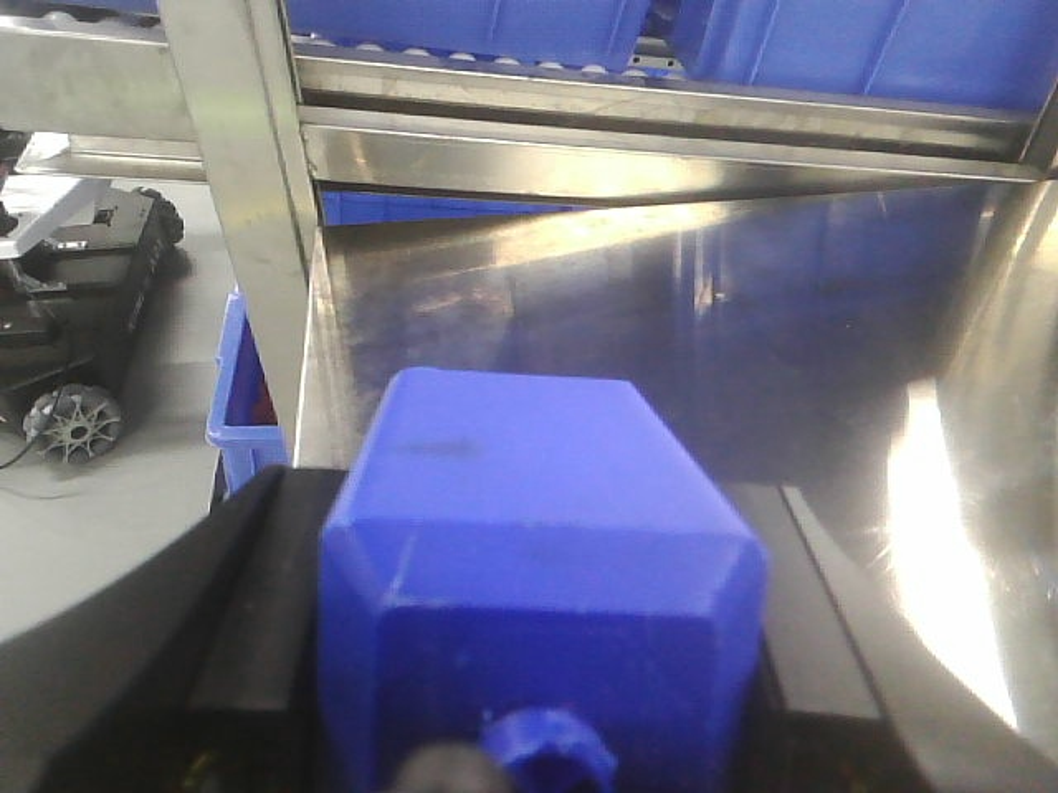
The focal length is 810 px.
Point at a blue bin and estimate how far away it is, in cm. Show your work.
Location: (531, 552)
Endpoints: (321, 578), (764, 583)
Apparent size = sqrt((764 - 321)**2 + (583 - 578)**2) = 443 px
Actual size ~ 4.1 cm
Distance from the camera = focal length * actual size / apparent size = 810 * 4.1 / 443 = 7.5 cm
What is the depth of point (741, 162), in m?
0.593
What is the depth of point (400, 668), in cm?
6.8
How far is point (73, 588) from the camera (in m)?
1.238
